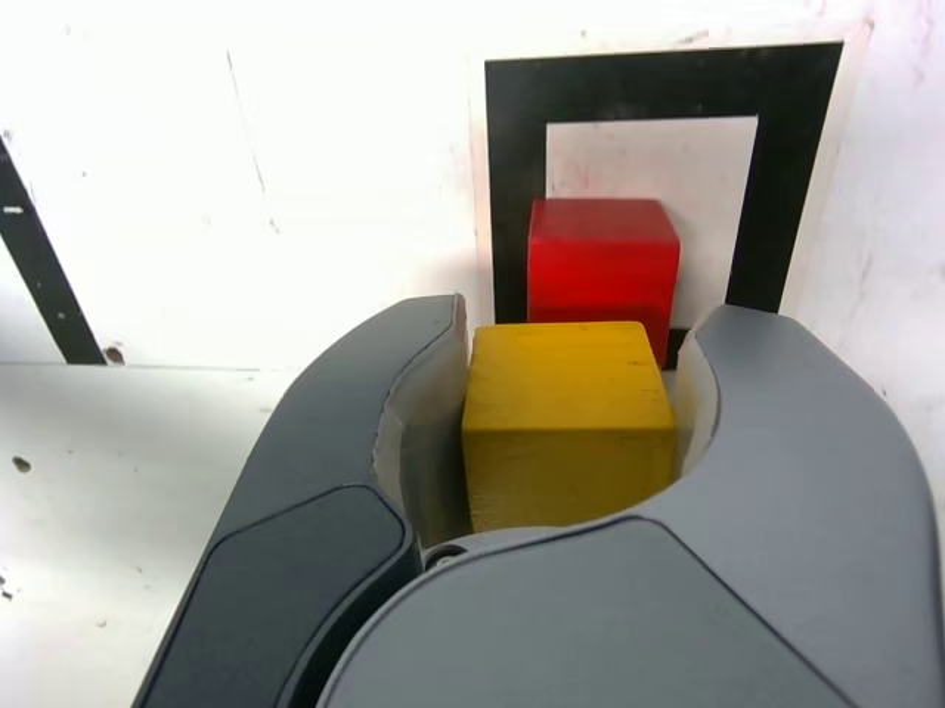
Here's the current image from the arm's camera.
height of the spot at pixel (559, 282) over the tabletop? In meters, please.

It's 0.041 m up.

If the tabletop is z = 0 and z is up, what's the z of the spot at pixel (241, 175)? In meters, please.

It's 0.000 m up.

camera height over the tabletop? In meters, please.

It's 0.187 m up.

